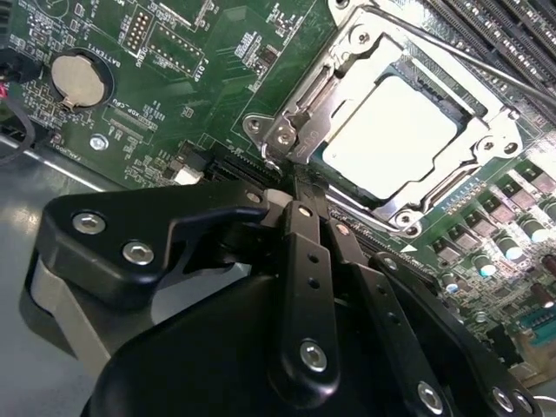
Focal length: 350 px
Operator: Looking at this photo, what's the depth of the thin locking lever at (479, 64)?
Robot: About 13cm
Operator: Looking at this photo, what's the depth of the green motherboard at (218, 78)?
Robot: About 13cm
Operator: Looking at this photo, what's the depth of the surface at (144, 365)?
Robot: About 5cm
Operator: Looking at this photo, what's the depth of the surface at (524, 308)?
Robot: About 20cm
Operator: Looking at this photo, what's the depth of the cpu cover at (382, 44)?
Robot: About 12cm
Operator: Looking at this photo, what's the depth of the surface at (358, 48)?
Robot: About 12cm
